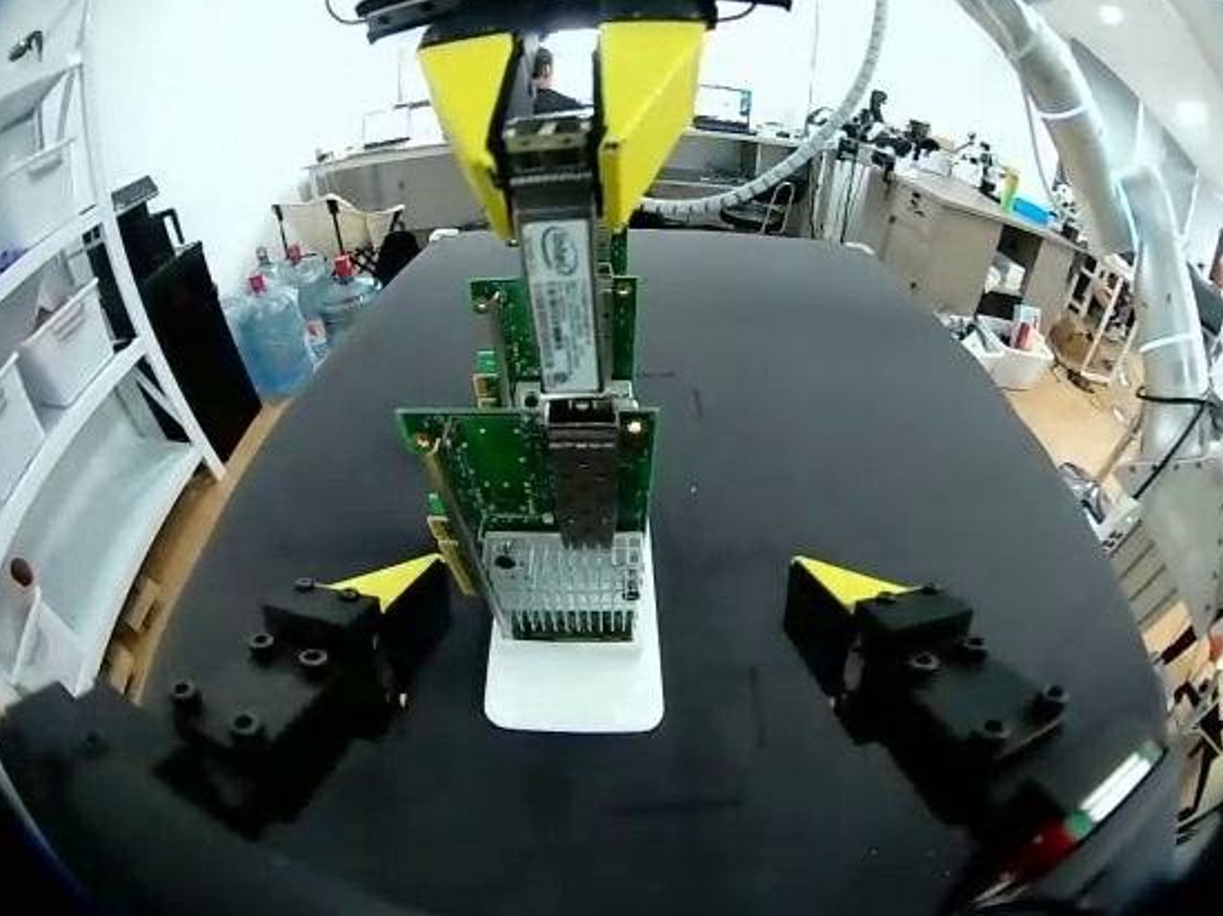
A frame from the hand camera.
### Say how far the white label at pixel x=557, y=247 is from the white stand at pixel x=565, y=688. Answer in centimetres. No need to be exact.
19 centimetres

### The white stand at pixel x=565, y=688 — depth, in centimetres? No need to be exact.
18 centimetres

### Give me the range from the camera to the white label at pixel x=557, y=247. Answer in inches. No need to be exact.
4 inches

